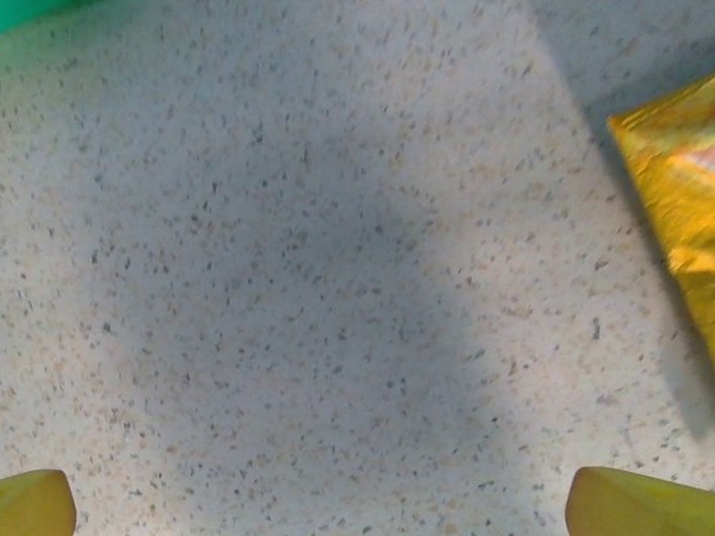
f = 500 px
Should the gripper go up or down in the onboard camera view so it's aimed squarely at the snack bag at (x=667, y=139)? Answer in a sentence.
To be aimed dead at the snack bag, I should move in my camera view up.
